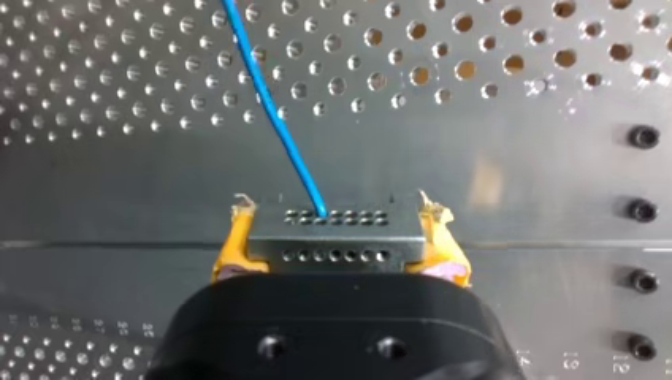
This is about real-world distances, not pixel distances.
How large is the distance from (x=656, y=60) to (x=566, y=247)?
83 mm

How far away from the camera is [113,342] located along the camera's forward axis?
31.5 centimetres

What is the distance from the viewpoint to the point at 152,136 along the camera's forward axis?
10.78 inches

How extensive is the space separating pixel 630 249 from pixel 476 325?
0.524 feet

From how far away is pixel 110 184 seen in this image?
0.955ft

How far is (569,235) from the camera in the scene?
209mm

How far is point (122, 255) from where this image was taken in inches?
11.77

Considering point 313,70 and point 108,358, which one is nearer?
point 313,70

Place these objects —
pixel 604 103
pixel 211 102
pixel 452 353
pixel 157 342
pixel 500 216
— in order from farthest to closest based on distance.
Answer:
pixel 157 342
pixel 211 102
pixel 500 216
pixel 604 103
pixel 452 353

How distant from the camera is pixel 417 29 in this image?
0.707ft

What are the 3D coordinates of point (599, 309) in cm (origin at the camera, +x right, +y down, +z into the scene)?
(11.7, 5.0, 21.0)

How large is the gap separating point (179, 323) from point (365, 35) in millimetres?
177

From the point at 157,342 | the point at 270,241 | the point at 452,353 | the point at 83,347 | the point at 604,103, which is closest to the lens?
the point at 452,353

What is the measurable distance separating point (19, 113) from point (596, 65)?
12.89 inches

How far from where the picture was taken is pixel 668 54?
18.5cm

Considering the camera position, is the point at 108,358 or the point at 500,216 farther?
the point at 108,358

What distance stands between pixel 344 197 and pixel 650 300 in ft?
0.466

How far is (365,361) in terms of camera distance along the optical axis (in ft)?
0.229

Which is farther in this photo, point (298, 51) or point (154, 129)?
point (154, 129)

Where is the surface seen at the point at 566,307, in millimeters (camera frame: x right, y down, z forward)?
(104, 51, 215)

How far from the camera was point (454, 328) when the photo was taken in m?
0.076

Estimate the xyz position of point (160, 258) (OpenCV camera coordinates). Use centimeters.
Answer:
(-10.6, 3.9, 28.9)

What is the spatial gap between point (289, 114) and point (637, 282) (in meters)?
0.175
